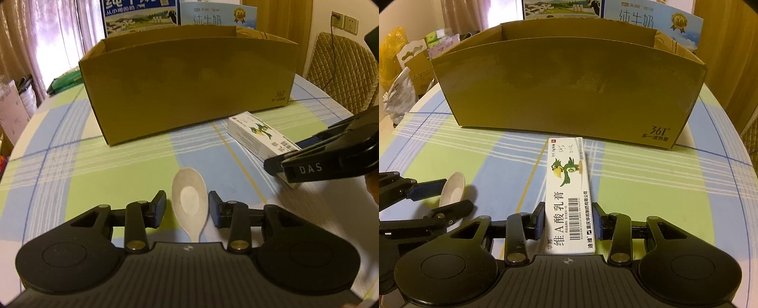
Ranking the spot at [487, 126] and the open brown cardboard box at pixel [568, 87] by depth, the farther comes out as the spot at [487, 126].
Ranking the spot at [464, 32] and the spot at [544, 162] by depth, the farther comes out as the spot at [464, 32].
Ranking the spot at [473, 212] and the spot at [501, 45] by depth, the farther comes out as the spot at [473, 212].
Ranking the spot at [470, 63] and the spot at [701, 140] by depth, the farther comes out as the spot at [701, 140].
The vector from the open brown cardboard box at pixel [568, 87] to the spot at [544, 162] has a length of 3.6in.
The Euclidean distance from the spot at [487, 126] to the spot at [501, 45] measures 5.2in.
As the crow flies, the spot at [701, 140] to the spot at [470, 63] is 13.9in.
